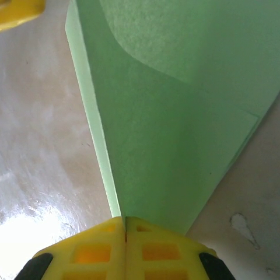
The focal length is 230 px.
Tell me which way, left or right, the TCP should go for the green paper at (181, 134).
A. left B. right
B. right
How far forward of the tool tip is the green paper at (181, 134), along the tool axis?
0.6 cm.
